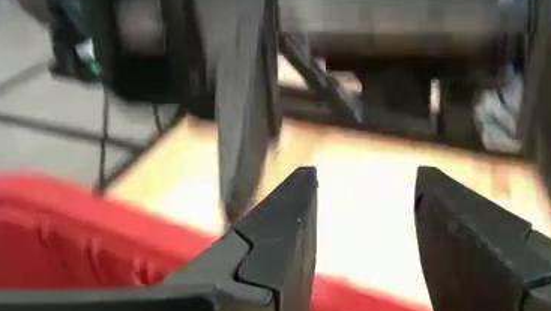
The camera is separated from the spot at pixel <482, 134> by 57.4 cm.
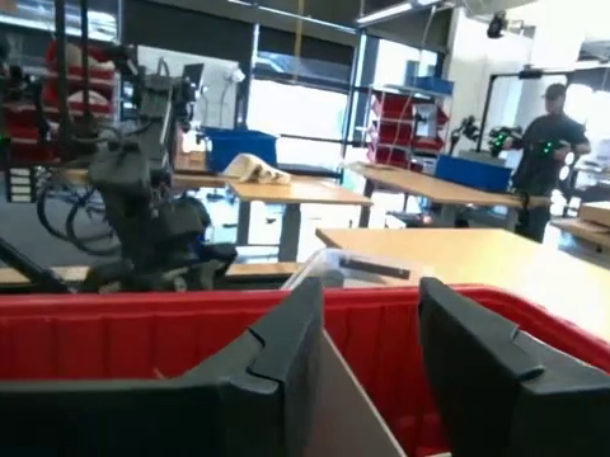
The camera is separated from the spot at pixel <254, 232> by 348.4 cm.
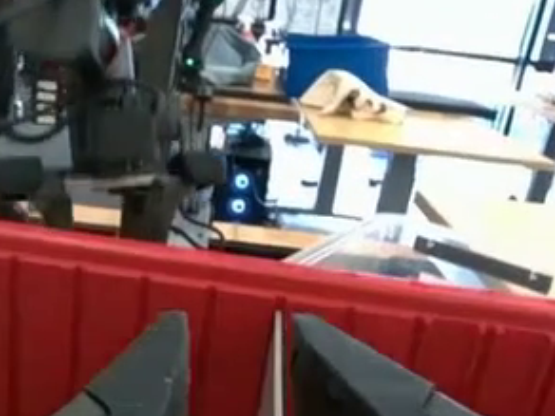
The camera is separated from the spot at pixel <253, 194> by 282.2 cm.
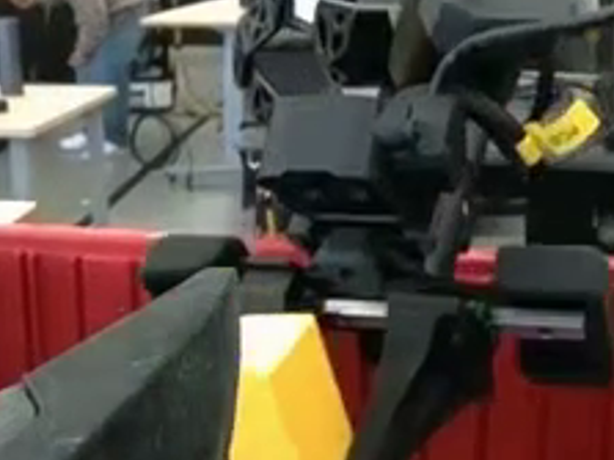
The camera is separated from the spot at pixel <524, 406> by 47.5 cm.
